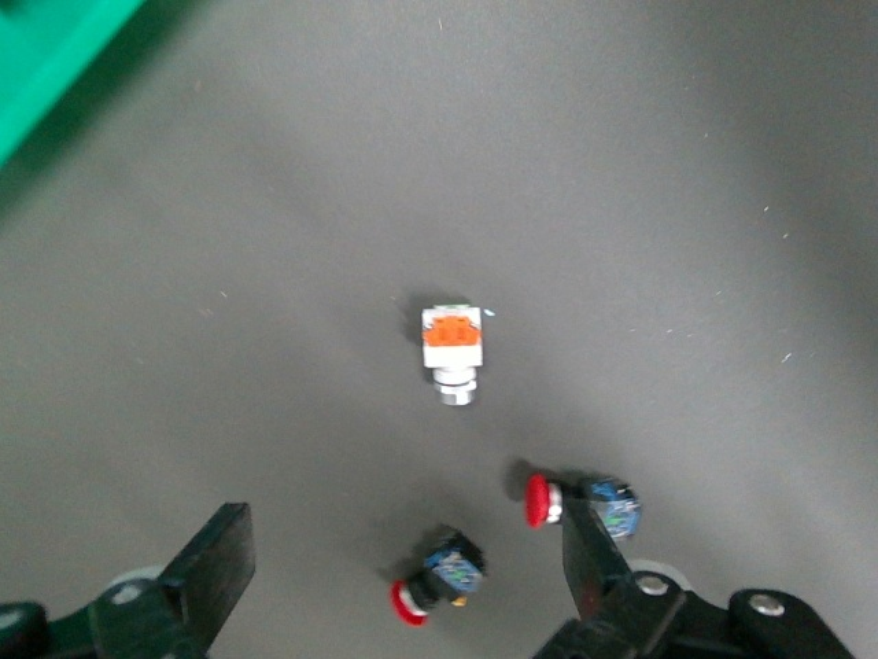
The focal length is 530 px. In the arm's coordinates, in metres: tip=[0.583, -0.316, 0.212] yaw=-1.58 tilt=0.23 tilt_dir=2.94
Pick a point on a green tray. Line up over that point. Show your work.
Green tray: at (50, 37)
Spot straight below the gripper: (439, 342)
Offset right in the image: about -0.229 m
Offset up in the image: about 0.186 m
Image right, in the arm's axes = (cos(yaw), sin(yaw)) = (cos(-1.58), sin(-1.58)) = (-0.009, -1.000)
Image up, in the arm's axes = (-sin(yaw), cos(yaw)) = (1.000, -0.009)
Move = offset right * image right + offset up * image up = -0.229 * (-0.009, -1.000) + 0.186 * (1.000, -0.009) = (0.188, 0.227) m
New position = tip + move = (0.583, -0.316) + (0.188, 0.227) = (0.771, -0.089) m
Length of the move = sqrt(0.188^2 + 0.227^2) = 0.295 m
Lined up to begin with (within 0.02 m)? 0.295 >= 0.02, so no
